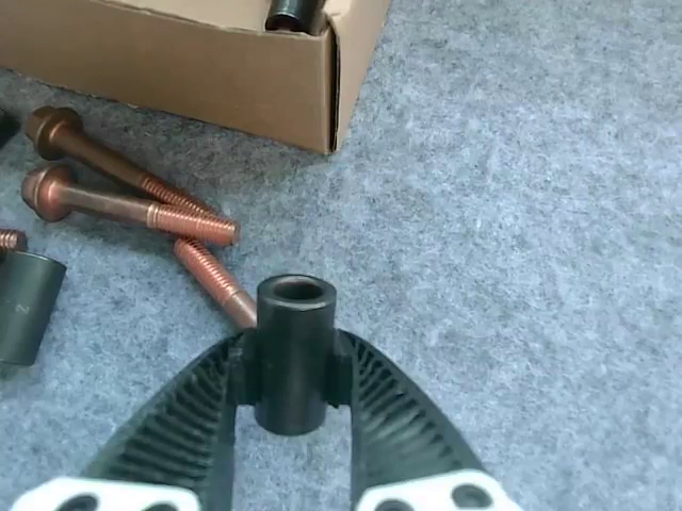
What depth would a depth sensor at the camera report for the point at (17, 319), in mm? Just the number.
146
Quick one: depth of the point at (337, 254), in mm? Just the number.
168
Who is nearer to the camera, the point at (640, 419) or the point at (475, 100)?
point at (640, 419)
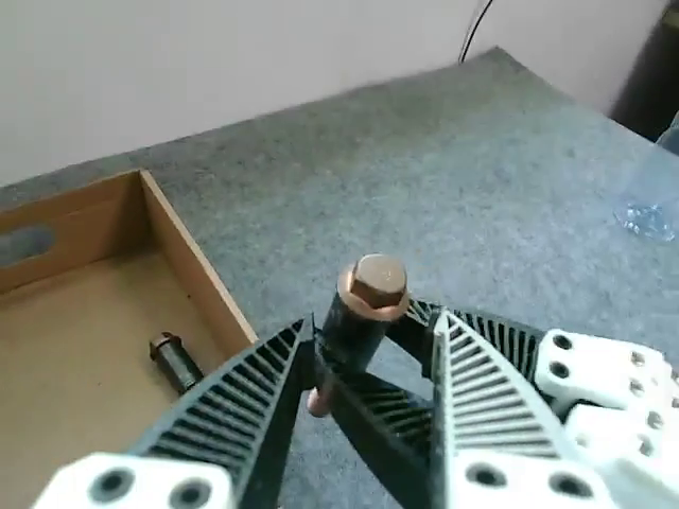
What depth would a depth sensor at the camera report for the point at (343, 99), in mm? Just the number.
451
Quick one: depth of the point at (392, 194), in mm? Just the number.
365
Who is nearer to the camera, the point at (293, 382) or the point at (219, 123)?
point at (293, 382)
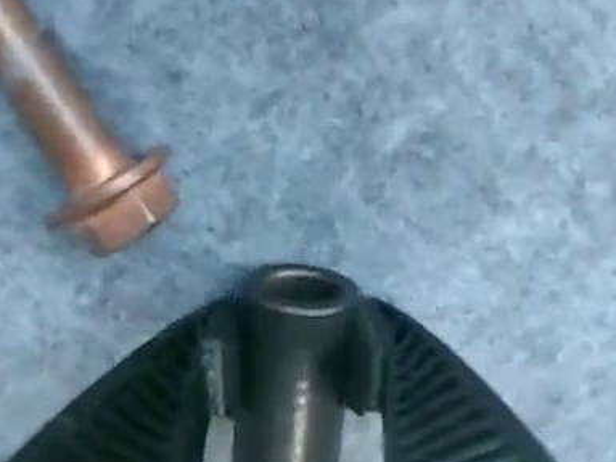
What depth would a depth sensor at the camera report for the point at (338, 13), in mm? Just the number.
100
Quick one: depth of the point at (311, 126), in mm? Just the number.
107
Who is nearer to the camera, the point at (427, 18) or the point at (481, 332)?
point at (427, 18)
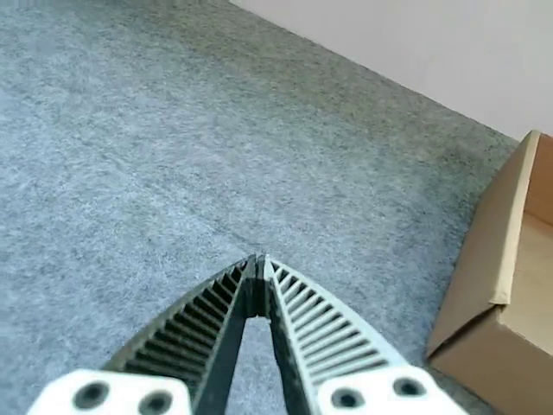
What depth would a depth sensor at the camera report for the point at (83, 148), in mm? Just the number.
245
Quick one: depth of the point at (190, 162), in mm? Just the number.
257
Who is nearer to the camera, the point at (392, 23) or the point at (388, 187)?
point at (388, 187)
